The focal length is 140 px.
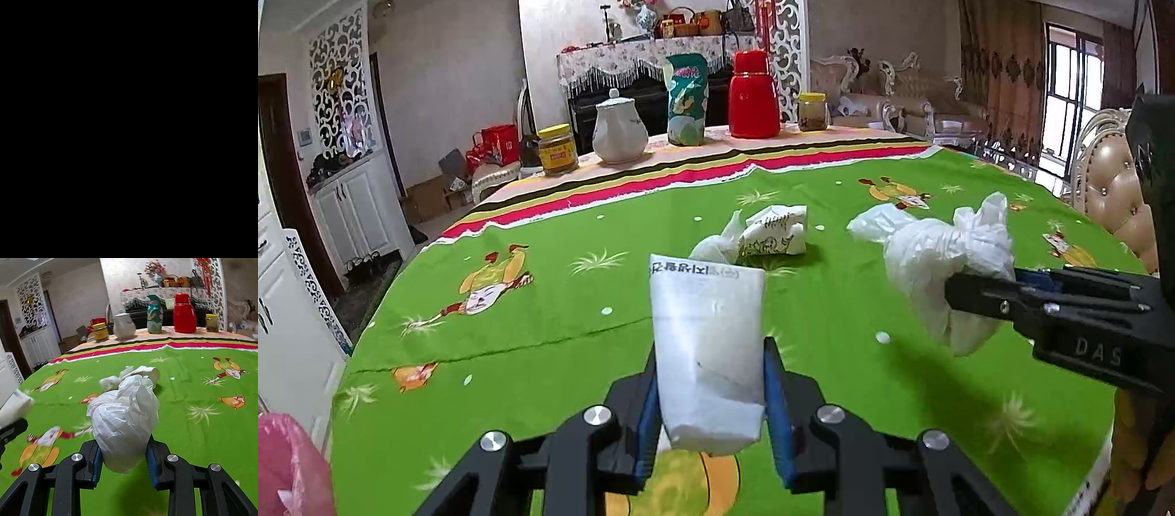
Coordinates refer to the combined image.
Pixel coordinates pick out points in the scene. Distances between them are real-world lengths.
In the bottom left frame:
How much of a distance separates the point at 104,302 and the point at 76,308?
0.831 m

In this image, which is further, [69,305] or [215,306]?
[69,305]

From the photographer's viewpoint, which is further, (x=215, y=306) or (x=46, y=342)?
(x=46, y=342)

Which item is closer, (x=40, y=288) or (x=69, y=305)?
(x=40, y=288)

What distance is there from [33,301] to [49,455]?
3.791 m

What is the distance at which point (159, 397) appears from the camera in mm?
304

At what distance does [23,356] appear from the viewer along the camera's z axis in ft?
8.951

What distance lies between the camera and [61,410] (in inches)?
12.57

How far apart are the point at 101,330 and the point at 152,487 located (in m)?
0.822

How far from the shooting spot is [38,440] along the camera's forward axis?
24.2cm

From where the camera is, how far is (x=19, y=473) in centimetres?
17.1

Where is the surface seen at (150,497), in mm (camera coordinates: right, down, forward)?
(28, 135, 137)

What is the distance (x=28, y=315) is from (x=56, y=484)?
3976mm

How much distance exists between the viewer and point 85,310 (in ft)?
11.396

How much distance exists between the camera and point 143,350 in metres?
0.563

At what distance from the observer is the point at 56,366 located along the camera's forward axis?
0.600 m

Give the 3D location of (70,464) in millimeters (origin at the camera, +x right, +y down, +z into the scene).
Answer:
(-32, 43, 67)
